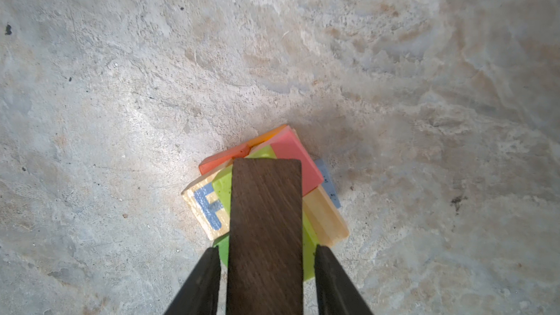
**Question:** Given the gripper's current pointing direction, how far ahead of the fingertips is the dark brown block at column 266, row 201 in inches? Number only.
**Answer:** 0.5

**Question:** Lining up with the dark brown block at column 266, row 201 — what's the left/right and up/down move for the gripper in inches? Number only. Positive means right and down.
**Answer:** [+0.1, -0.6]

